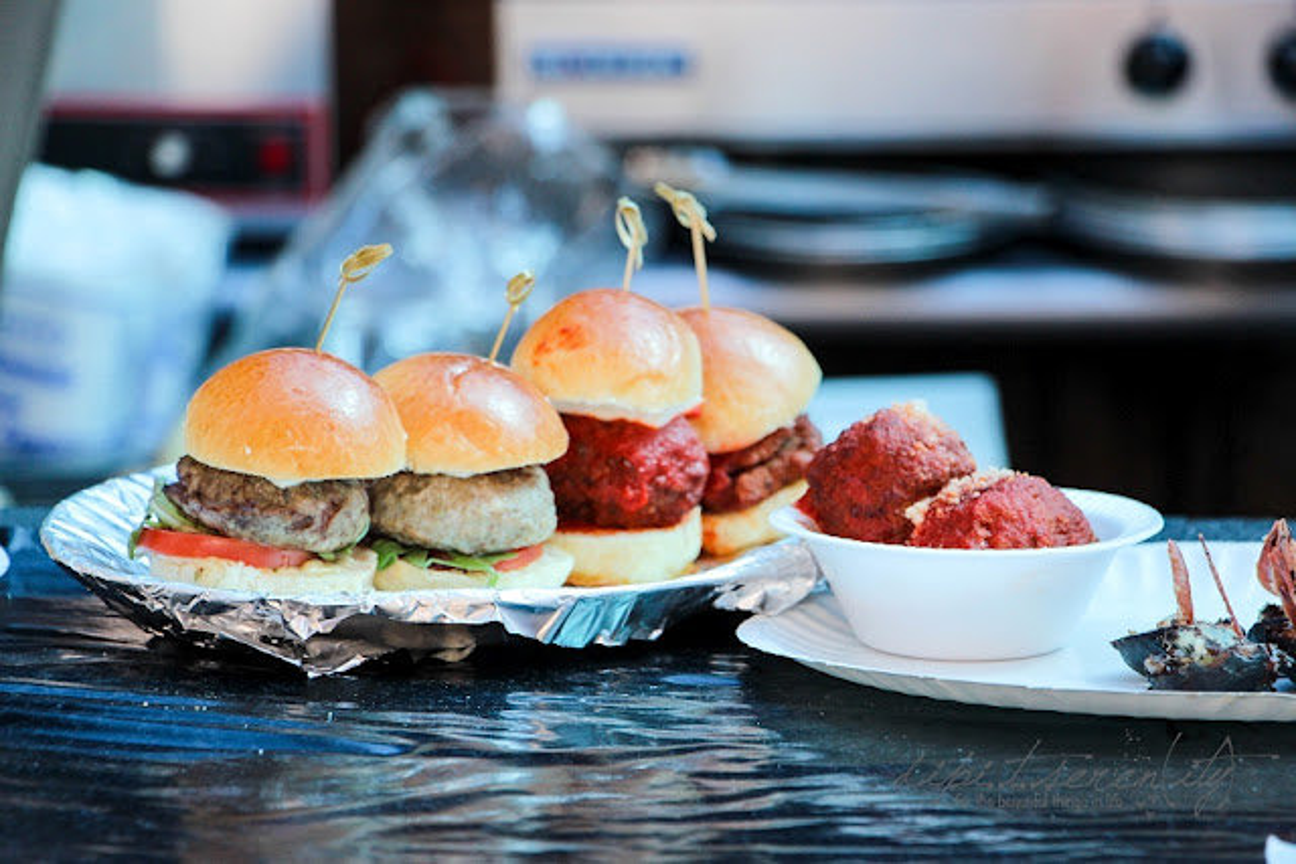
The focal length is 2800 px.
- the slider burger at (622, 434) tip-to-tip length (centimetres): 9.7
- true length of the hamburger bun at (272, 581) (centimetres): 6.9
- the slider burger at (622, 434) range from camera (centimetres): 92.3
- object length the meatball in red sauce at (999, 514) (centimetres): 5.1
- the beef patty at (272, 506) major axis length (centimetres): 6.3
